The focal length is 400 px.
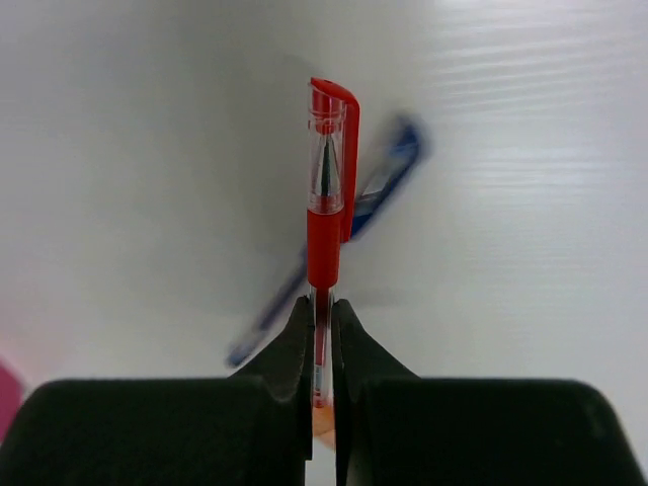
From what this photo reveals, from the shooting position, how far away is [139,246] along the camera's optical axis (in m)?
0.165

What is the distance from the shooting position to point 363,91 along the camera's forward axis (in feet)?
0.391

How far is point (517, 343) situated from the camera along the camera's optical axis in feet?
0.598

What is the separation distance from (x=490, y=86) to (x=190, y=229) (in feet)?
0.385

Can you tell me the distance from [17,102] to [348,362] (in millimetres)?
138

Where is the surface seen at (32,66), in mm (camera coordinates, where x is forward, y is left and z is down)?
(123, 93, -57)

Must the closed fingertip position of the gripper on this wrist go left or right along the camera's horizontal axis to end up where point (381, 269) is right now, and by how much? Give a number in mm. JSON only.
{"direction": "right", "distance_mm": 23}

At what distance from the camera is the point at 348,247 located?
156 mm

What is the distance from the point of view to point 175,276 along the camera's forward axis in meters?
0.175

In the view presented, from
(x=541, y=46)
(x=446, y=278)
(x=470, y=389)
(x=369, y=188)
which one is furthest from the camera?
(x=446, y=278)

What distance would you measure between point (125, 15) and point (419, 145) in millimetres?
95

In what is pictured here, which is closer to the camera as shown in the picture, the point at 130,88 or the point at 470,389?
the point at 470,389

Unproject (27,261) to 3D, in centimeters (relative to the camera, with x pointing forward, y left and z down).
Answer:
(17.7, 13.6, 0.6)

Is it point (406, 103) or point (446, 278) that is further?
point (446, 278)

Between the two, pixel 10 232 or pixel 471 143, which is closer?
pixel 471 143

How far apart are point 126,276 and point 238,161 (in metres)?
0.084

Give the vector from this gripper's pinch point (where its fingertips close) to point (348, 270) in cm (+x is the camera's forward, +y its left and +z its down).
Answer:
(1.5, -1.0, -1.2)

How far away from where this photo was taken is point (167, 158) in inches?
5.47

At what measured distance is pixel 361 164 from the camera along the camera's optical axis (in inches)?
5.26

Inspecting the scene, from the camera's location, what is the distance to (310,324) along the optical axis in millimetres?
123

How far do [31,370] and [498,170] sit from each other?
0.271m

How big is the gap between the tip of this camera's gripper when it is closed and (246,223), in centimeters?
4.3

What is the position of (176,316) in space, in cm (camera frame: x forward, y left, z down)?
(19.1, 7.4, 3.3)

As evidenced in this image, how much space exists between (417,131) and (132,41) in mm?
90

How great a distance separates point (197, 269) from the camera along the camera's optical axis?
6.72 inches

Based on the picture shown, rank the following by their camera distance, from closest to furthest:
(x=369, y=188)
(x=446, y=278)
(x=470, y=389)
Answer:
(x=470, y=389) < (x=369, y=188) < (x=446, y=278)

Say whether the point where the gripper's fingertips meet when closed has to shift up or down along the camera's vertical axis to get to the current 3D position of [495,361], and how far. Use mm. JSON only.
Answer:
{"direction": "down", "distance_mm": 34}
